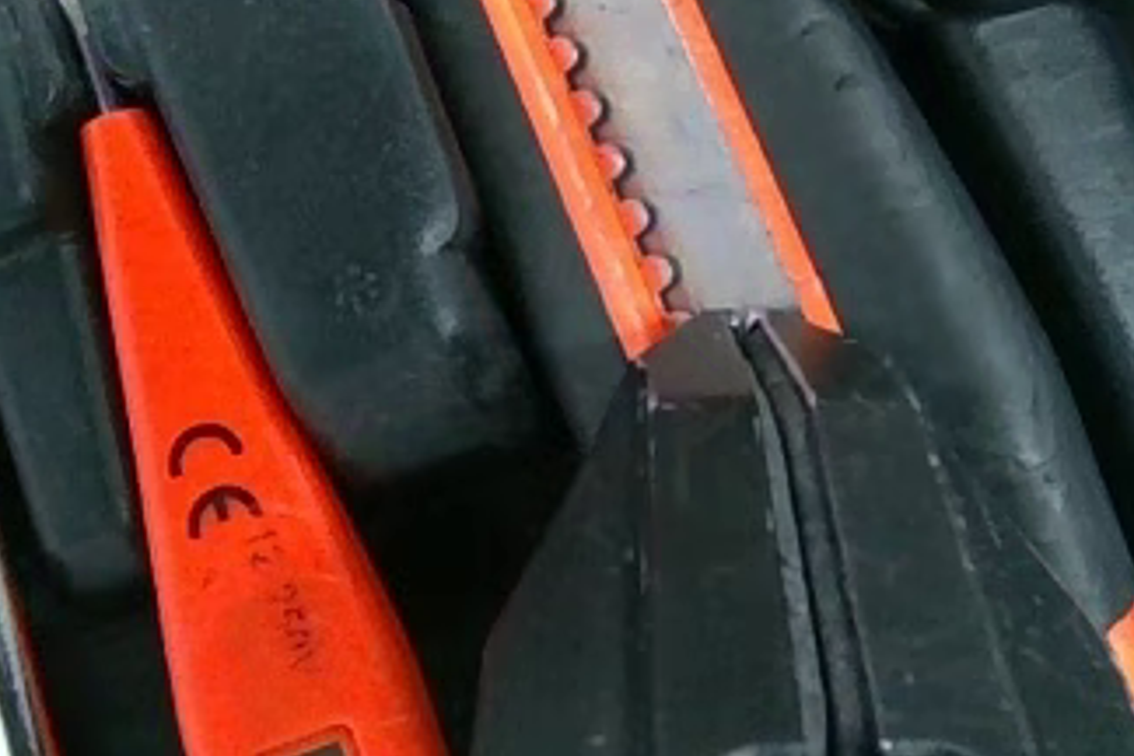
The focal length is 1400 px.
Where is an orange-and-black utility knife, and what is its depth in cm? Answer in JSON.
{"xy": [691, 131], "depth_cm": 9.6}
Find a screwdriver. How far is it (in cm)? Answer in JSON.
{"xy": [302, 705], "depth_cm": 9.1}
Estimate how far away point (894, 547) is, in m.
0.07
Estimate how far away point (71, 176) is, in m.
0.10
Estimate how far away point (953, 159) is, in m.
0.10
